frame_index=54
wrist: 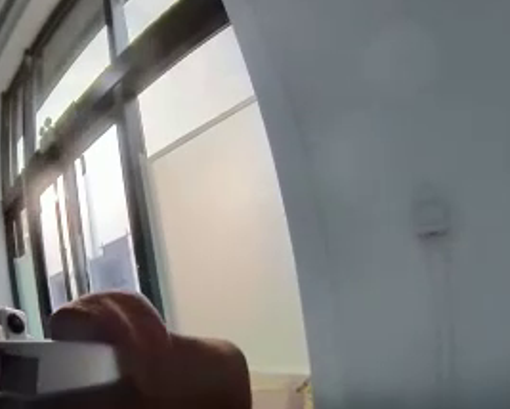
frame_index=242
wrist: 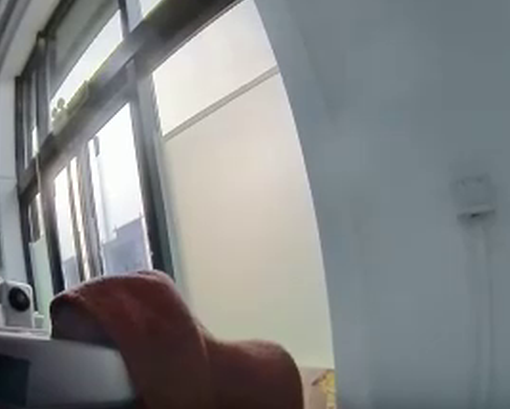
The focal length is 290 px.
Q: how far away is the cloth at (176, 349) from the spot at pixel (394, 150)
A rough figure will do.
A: approximately 73 cm
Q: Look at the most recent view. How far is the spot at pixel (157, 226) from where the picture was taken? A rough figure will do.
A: approximately 147 cm
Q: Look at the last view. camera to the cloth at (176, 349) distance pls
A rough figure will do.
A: approximately 10 cm
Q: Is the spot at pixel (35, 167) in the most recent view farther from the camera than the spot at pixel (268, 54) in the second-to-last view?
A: yes
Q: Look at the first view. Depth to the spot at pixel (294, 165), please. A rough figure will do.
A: approximately 87 cm
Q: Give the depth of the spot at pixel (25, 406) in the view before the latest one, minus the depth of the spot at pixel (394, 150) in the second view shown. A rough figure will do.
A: -62 cm
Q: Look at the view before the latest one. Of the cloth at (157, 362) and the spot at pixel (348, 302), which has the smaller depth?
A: the cloth at (157, 362)
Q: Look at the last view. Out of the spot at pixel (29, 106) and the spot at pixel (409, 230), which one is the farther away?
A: the spot at pixel (29, 106)
